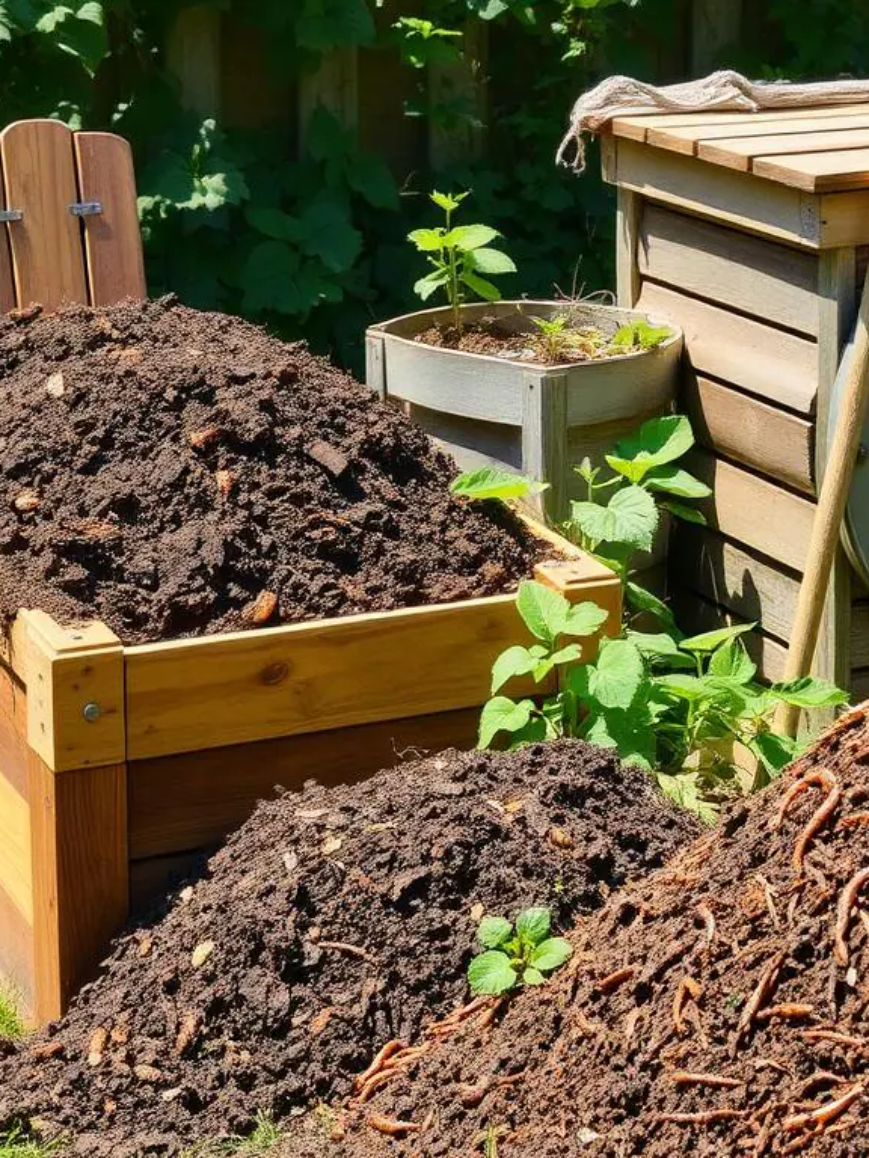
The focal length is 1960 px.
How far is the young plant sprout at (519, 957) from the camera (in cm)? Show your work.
Edges: (473, 957), (571, 956)
True span: about 13.7 cm
Span in the image = sqrt((571 - 473)^2 + (957 - 956)^2) = 98 px
Depth = focal length * true span / span in the image = 1960 * 13.7 / 98 = 274.0 cm
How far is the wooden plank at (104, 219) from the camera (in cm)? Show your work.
Edges: (101, 132), (118, 302)
True span: about 37.3 cm
Span in the image = sqrt((118 - 101)^2 + (302 - 132)^2) = 171 px
Depth = focal length * true span / span in the image = 1960 * 37.3 / 171 = 427.5 cm
